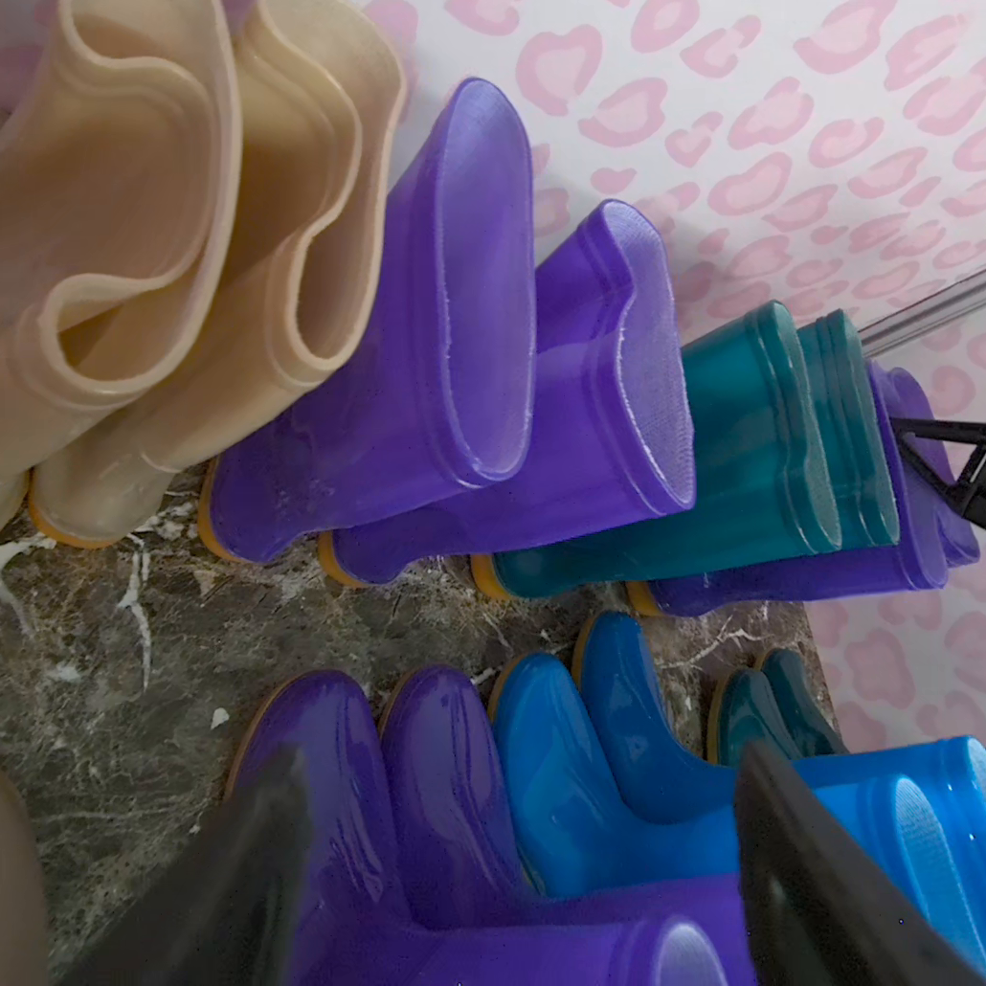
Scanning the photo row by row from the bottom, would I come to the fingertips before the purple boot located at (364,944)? No
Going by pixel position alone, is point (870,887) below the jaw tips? Yes
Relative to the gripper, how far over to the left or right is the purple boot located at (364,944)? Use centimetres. Left 7.1 centimetres
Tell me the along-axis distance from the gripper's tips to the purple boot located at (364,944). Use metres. ~0.096 metres
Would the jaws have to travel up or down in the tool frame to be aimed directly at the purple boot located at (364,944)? Down
